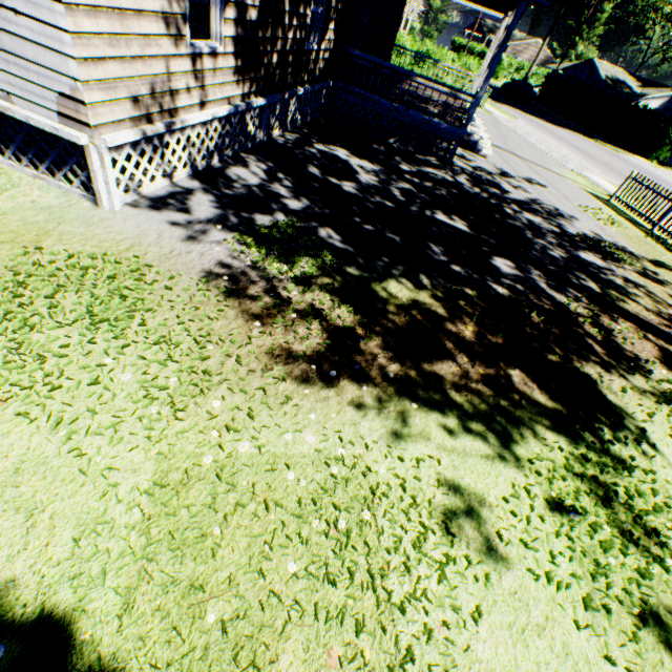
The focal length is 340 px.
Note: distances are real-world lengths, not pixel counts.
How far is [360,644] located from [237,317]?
3506 mm

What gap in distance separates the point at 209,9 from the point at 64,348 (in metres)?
21.5

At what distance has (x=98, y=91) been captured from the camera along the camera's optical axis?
4305 millimetres

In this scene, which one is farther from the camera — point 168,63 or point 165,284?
point 168,63

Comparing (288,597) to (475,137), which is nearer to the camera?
(288,597)

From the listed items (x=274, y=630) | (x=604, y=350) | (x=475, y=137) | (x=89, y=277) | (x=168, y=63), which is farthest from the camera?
(x=475, y=137)

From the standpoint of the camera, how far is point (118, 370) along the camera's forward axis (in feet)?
11.5

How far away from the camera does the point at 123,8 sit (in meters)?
4.19

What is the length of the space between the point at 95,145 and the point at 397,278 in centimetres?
494

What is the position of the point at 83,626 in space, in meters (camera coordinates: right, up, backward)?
(-1.65, -1.90, -2.20)

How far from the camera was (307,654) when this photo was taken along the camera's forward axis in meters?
2.38

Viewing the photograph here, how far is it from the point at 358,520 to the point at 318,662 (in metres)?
0.99

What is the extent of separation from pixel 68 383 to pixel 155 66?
4.74 metres

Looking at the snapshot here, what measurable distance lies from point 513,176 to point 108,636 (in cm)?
1640

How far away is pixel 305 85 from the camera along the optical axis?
9914mm

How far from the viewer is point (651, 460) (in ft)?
14.7

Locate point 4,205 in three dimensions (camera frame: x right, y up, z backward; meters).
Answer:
(-4.69, 1.85, -4.76)

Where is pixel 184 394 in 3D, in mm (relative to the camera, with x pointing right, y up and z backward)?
(-1560, -599, -3455)

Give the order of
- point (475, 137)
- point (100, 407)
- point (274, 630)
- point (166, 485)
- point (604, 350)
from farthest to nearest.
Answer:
point (475, 137), point (604, 350), point (100, 407), point (166, 485), point (274, 630)

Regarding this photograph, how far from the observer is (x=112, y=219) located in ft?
16.9

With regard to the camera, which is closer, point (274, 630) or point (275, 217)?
point (274, 630)

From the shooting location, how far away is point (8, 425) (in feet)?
9.47

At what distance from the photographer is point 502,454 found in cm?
400
